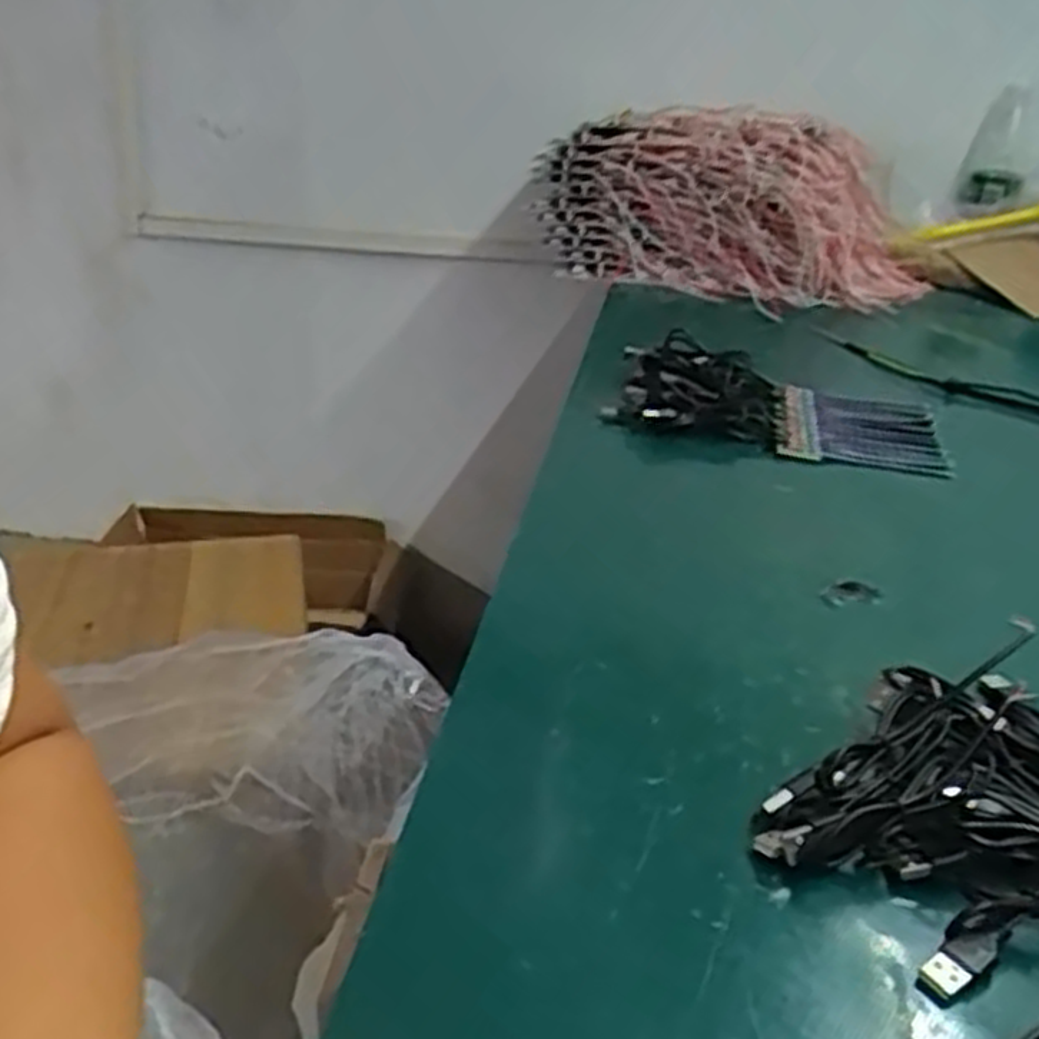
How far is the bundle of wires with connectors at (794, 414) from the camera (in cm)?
84.9
